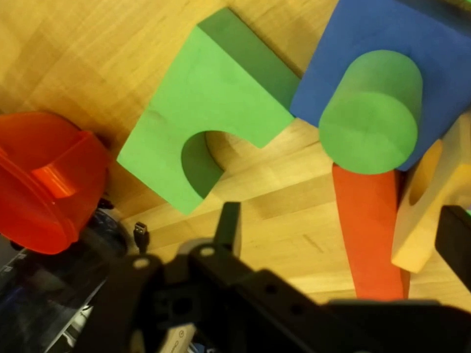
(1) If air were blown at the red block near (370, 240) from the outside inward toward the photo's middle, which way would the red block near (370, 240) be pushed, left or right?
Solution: Left
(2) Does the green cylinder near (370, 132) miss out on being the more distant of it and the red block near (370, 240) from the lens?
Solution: Yes
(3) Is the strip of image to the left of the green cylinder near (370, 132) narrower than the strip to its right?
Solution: No
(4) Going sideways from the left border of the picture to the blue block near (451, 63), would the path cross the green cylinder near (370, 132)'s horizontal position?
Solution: Yes
